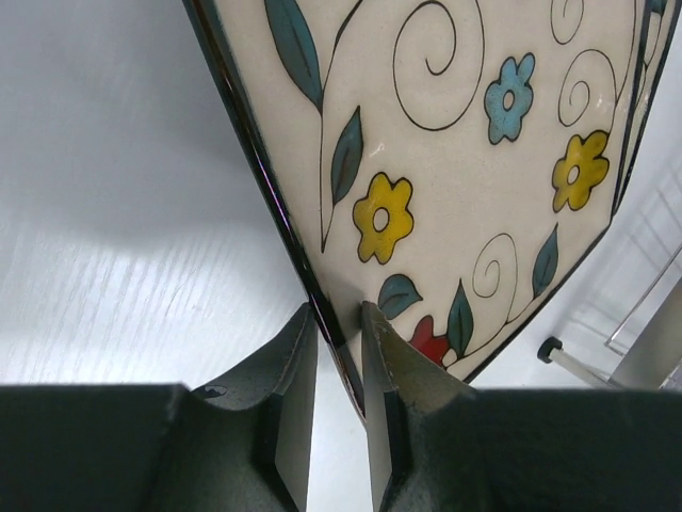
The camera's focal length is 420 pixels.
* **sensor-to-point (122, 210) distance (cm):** 14
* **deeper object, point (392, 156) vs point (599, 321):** point (599, 321)
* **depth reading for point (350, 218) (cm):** 13
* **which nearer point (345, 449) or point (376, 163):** point (376, 163)
